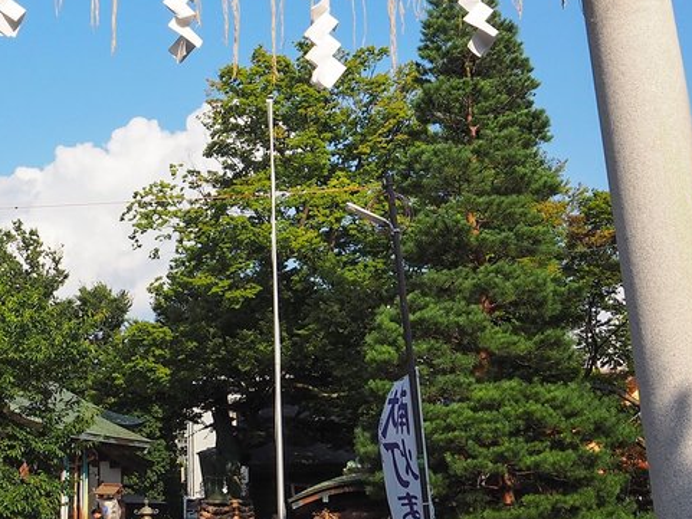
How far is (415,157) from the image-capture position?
1024 inches

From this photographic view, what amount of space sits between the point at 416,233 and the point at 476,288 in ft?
5.99

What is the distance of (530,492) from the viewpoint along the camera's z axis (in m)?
25.7

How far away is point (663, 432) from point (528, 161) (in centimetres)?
2059

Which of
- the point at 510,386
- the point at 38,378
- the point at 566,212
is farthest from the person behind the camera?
the point at 566,212

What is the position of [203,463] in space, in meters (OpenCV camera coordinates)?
(-5.90, 8.34, 44.52)

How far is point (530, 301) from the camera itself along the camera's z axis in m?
24.9

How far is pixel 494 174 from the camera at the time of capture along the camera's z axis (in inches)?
1012

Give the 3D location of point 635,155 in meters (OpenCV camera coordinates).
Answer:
(1.59, -0.58, 6.10)

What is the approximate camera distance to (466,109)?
28.1 metres

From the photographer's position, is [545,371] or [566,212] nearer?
[545,371]

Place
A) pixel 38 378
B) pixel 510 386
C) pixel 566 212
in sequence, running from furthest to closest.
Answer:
pixel 566 212
pixel 510 386
pixel 38 378

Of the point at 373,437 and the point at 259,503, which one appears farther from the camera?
the point at 259,503

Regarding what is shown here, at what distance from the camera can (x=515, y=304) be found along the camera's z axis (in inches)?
989

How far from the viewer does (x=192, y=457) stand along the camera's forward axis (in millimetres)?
47707

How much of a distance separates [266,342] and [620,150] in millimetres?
27025

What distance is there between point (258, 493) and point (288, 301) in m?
7.90

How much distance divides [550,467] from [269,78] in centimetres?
1571

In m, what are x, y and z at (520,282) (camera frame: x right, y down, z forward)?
(3.84, 0.47, 24.61)

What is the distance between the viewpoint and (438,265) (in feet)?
84.7

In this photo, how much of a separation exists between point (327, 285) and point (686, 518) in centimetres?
2710

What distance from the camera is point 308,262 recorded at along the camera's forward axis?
32.8m

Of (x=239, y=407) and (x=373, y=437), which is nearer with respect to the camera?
(x=373, y=437)
